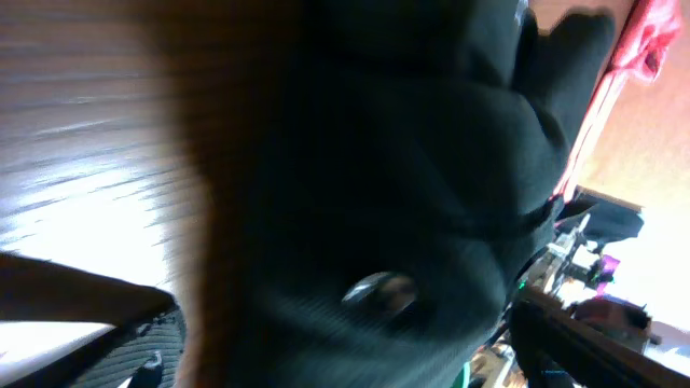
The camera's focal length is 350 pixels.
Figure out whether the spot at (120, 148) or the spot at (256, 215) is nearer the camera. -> the spot at (120, 148)
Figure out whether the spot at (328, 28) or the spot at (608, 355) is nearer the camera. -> the spot at (608, 355)
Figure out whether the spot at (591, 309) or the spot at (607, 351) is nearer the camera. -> the spot at (607, 351)
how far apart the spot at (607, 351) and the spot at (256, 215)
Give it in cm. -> 8.7 cm
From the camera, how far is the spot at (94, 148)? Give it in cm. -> 6.6 cm
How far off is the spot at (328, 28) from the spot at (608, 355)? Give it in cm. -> 9.4 cm
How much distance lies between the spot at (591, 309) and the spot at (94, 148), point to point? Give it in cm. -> 48.6 cm
